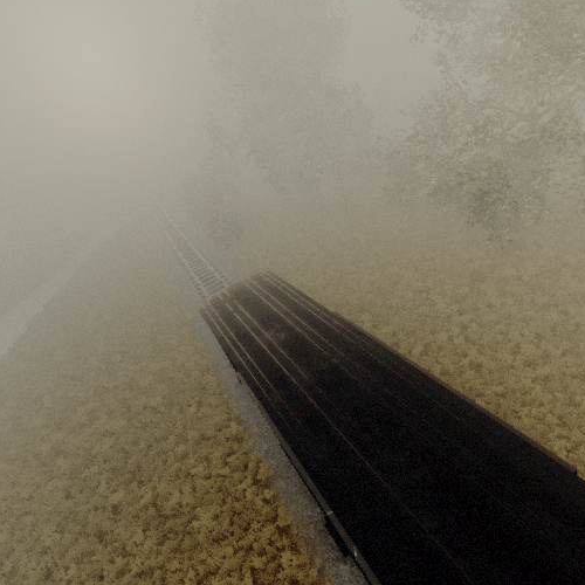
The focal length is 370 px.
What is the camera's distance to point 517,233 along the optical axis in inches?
831

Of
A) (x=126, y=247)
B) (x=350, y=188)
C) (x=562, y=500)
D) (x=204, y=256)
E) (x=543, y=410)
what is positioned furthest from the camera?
(x=126, y=247)

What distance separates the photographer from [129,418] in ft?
66.7

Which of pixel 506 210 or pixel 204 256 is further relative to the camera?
pixel 204 256

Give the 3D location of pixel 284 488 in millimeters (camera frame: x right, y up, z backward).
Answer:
(-262, -6967, -12777)

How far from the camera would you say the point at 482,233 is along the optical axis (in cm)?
2295

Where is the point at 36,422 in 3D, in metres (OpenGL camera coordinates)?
(-15.01, -7.76, -22.48)

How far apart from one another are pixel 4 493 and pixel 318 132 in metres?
33.7

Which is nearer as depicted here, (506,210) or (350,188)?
(506,210)

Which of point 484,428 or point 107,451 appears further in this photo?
point 107,451

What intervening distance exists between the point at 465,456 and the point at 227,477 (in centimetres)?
1094

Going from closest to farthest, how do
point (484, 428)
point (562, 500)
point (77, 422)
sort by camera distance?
point (562, 500)
point (484, 428)
point (77, 422)

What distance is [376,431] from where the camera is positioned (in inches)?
287

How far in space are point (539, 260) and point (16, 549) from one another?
27.0 metres

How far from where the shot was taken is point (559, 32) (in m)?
13.6

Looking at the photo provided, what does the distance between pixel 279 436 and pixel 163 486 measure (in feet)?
31.3

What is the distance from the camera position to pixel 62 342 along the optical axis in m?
32.2

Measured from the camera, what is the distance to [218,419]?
17.4m
